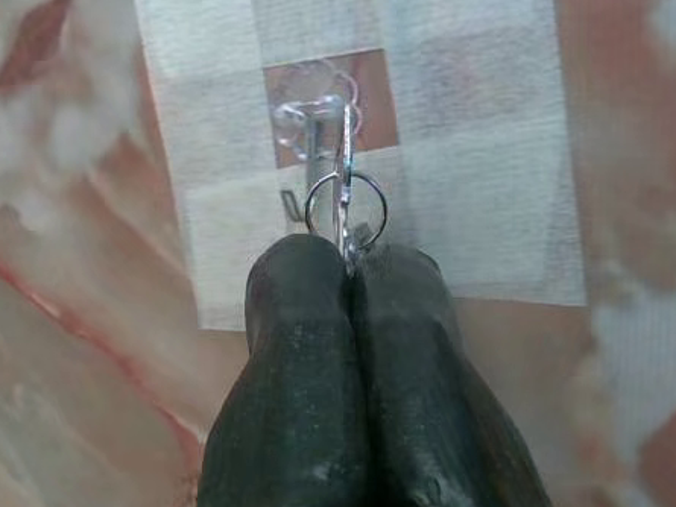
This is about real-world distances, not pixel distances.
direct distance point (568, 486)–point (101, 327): 140 mm
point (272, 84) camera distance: 142 mm
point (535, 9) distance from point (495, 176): 32 mm
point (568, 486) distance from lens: 144 mm
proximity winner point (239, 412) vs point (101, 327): point (239, 412)
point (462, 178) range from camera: 131 mm
